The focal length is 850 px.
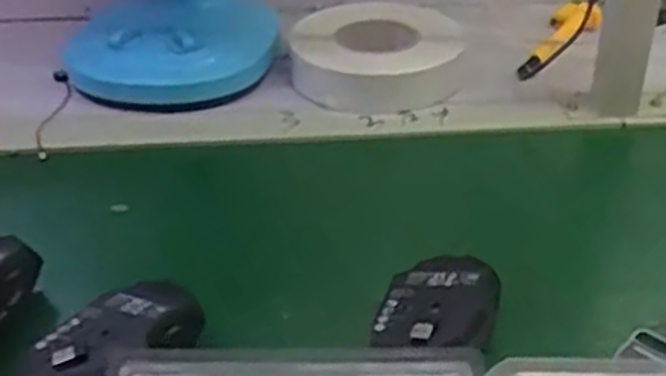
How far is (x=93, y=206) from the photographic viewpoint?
0.696 metres

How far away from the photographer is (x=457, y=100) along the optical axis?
0.804m

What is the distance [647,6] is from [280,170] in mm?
355

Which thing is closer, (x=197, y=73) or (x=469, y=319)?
(x=469, y=319)

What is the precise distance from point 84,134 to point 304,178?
0.206 meters

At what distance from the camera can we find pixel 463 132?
0.760 m

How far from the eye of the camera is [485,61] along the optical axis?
82.7cm

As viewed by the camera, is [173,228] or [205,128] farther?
[205,128]

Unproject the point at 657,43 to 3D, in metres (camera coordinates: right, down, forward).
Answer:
(0.342, -0.152, 0.865)

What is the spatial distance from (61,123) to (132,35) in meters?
0.121

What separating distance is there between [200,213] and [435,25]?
33.1cm

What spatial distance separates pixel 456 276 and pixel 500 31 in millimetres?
428

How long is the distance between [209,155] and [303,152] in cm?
8.2

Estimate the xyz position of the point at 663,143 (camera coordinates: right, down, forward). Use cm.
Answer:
(29.8, -4.0, 74.1)

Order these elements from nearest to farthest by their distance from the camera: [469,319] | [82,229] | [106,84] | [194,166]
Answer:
[469,319] → [82,229] → [194,166] → [106,84]

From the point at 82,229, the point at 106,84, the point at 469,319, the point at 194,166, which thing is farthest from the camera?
the point at 106,84

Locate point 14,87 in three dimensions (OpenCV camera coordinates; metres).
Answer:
(-0.318, -0.101, 0.879)

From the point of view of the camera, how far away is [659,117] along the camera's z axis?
769mm

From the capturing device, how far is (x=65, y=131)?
771 mm

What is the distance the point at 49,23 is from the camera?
3.302 feet

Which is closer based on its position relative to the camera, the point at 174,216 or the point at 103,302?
the point at 103,302

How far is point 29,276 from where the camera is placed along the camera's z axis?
0.606 meters

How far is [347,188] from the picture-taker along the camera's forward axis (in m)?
0.728
